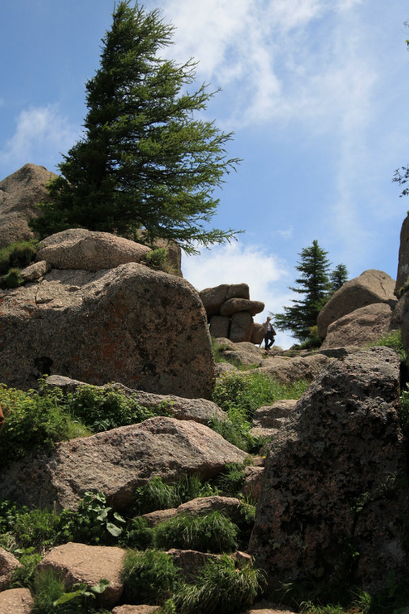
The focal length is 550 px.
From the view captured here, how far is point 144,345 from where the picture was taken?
31.2 feet

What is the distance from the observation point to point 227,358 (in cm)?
1625

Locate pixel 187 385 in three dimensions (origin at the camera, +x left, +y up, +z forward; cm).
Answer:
(30, -138, 977)

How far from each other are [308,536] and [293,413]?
134cm

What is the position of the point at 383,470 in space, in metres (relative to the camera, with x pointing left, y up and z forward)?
(-1.79, -1.63, 5.53)

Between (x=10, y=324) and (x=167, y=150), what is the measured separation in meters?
9.59

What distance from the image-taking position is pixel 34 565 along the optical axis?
5.34 meters

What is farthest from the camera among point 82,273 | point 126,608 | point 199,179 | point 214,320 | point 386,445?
point 214,320

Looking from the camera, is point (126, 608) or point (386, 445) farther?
point (386, 445)

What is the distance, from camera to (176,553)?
532cm

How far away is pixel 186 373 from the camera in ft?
32.1

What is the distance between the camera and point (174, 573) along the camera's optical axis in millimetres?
5046

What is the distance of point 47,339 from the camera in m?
9.64

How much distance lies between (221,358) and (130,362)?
256 inches

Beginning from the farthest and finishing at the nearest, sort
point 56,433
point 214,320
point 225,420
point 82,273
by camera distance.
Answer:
point 214,320 → point 82,273 → point 225,420 → point 56,433

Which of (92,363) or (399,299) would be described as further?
(399,299)

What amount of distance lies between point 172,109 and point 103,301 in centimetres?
1099

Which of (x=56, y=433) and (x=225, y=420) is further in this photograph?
(x=225, y=420)

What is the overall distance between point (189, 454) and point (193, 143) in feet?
42.4

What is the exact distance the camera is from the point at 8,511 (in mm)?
6246

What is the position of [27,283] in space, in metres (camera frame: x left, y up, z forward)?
(3.49, 0.47, 10.90)

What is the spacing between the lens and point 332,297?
2316cm

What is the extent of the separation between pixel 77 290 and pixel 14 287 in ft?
4.30
